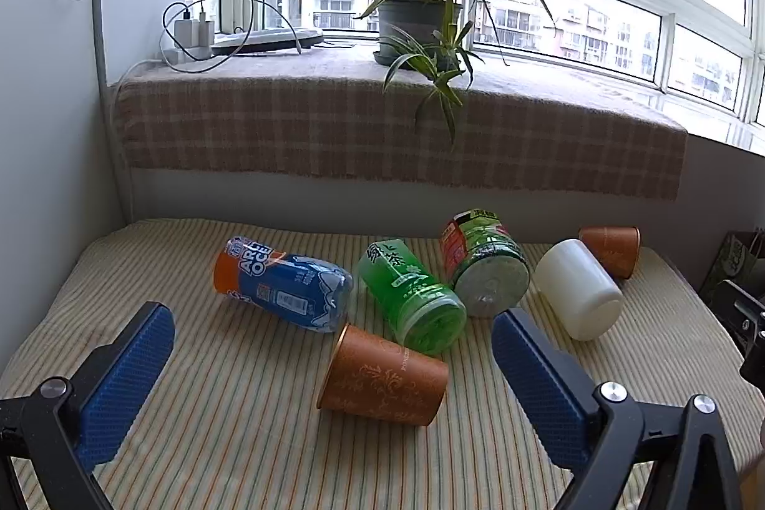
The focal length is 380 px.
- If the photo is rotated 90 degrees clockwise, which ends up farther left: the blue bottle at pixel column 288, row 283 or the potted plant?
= the blue bottle
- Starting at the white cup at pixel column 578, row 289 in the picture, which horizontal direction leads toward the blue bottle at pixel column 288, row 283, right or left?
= left
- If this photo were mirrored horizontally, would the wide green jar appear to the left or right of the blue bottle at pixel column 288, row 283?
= left
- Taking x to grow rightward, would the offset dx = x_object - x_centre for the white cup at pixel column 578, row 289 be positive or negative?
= positive
